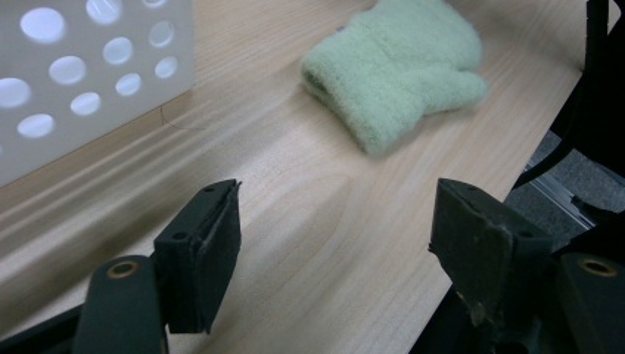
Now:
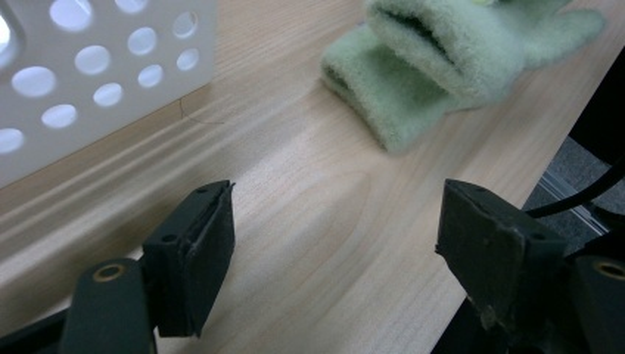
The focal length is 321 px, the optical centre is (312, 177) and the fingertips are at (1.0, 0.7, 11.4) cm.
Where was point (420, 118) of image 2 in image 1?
[398, 121]
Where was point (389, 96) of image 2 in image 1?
[367, 100]
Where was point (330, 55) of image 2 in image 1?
[309, 60]
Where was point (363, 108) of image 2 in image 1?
[342, 112]
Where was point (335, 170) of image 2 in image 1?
[316, 173]
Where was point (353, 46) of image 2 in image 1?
[331, 51]
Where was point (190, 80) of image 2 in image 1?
[170, 87]
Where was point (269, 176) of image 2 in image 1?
[249, 180]
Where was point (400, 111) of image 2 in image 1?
[378, 114]
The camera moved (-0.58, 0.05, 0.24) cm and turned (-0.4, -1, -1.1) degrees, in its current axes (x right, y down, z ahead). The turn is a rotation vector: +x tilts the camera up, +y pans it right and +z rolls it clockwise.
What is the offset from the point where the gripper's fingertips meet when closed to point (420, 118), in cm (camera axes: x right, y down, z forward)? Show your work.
Same point in image 1: (398, 121)
Lens distortion: small
With the camera's turn undone = (398, 121) rotated by (0.4, 1, 1.1) degrees = (405, 120)
Shift in x = 405 − 420 = -15 px
Pixels from centre = 405 − 312 = 93 px
Depth = (focal length × move right − pixels from centre × move ahead) ÷ shift = (321 × (-0.58) − 93 × 0.24) ÷ (-15) = (-186.18 − 22.32) ÷ (-15) = -208.5 ÷ (-15) = 13.9 cm
Right of the camera = (x − centre x) × depth ÷ focal length = (420 − 312) × 13.9 ÷ 321 = 4.7 cm
Down from the camera = (y − centre y) × depth ÷ focal length = (118 − 177) × 13.9 ÷ 321 = -2.6 cm
Offset = (right, down, depth) − fingertips = (4.7, -2.6, 13.9) − (1.0, 0.7, 11.4) = (3.7, -3.3, 2.5) cm
Between the fingers? no
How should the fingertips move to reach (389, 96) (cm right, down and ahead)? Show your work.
Same point in image 1: (367, 100)
Lens distortion: small
With the camera's turn undone = (367, 100) rotated by (0.4, 1, 1.1) degrees = (374, 99)
Shift in x = 374 − 389 = -15 px
Pixels from centre = 374 − 312 = 62 px
Depth = (focal length × move right − pixels from centre × move ahead) ÷ shift = (321 × (-0.58) − 62 × 0.24) ÷ (-15) = (-186.18 − 14.88) ÷ (-15) = -201.06 ÷ (-15) = 13.4 cm
Right of the camera = (x − centre x) × depth ÷ focal length = (389 − 312) × 13.4 ÷ 321 = 3.2 cm
Down from the camera = (y − centre y) × depth ÷ focal length = (96 − 177) × 13.4 ÷ 321 = -3.4 cm
Offset = (right, down, depth) − fingertips = (3.2, -3.4, 13.4) − (1.0, 0.7, 11.4) = (2.2, -4.1, 2.0) cm
Between the fingers? no
